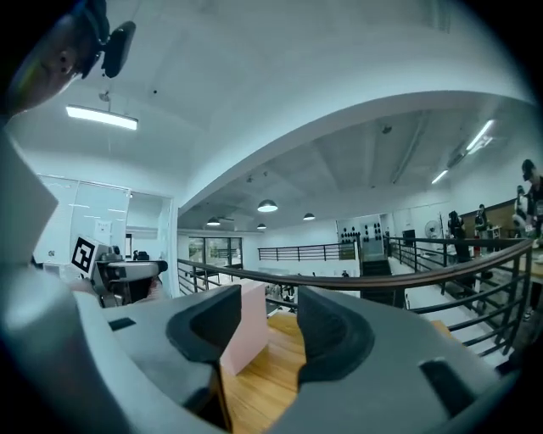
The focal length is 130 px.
(1) Please identify which of point 238,197 and point 163,143 is nearest the camera.
Solution: point 163,143
(2) Checking: how far is point 283,316 from my camera right now (feet)? Number only.
Solution: 2.4
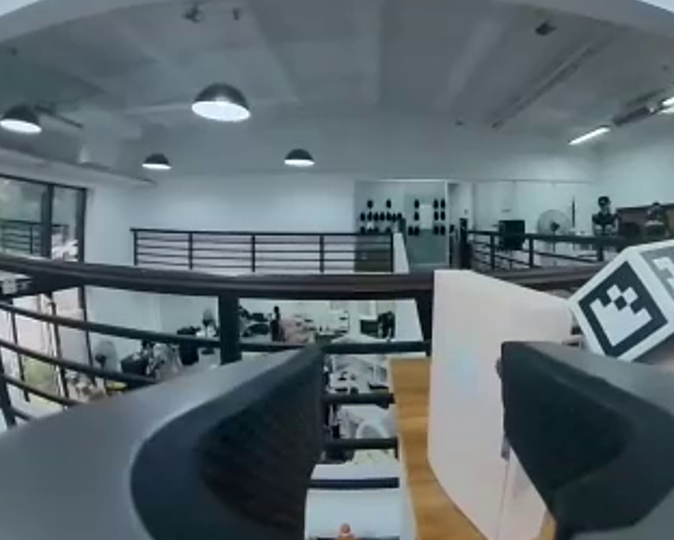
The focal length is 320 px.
(3) Please identify which of point 575,29 and point 463,70 is nearest the camera.
Solution: point 575,29
(4) Checking: how far is point 476,20 from my camera right now (feet)? Number only.
Solution: 8.9
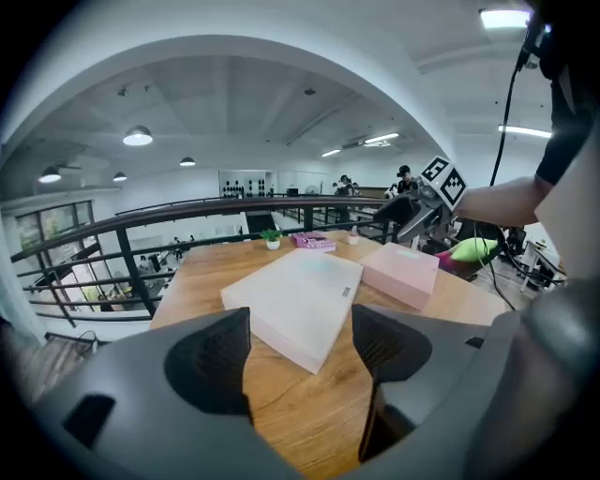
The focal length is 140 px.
(5) Please identify which of point 410,135 and point 313,253 is nearest the camera.
Solution: point 313,253
(6) Checking: how far is point 319,122 from my camera right now (feet)? Number only.
Solution: 11.9
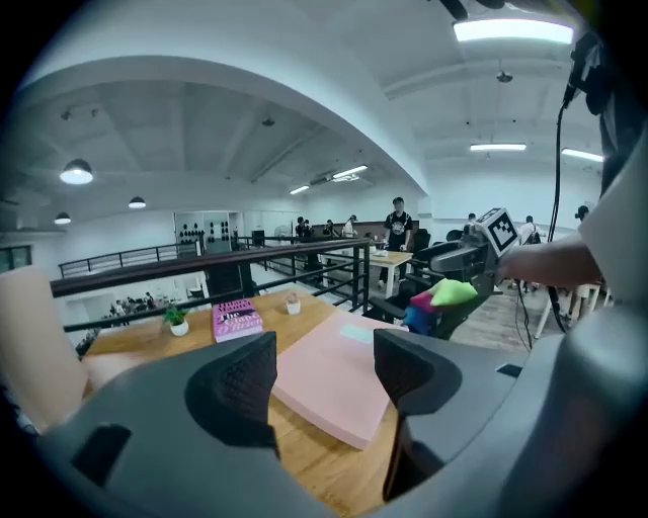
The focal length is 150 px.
(7) Please identify which of point 237,142 and point 326,116 is nearest the camera.
Solution: point 326,116
(8) Checking: how far is point 454,262 from my camera right now (feet)? Number only.
Solution: 0.7
